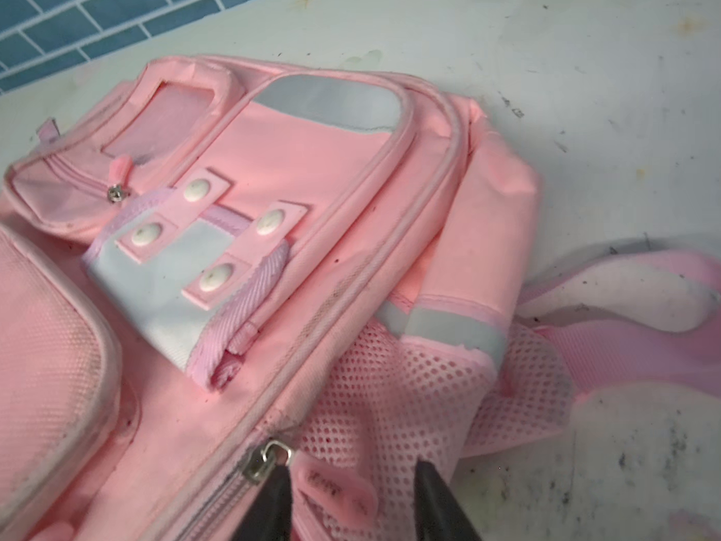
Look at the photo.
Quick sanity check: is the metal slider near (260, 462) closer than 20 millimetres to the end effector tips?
No
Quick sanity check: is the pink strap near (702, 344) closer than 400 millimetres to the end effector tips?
Yes
